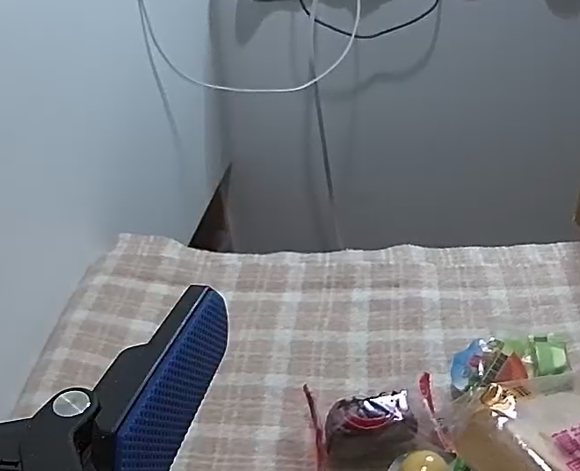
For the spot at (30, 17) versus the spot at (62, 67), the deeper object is the spot at (62, 67).
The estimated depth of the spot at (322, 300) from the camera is 14.3in.
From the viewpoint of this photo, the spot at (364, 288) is 14.5in away.
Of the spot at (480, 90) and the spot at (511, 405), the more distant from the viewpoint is the spot at (480, 90).
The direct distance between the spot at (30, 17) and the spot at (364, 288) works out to 11.4in.
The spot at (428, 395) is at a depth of 11.0in.
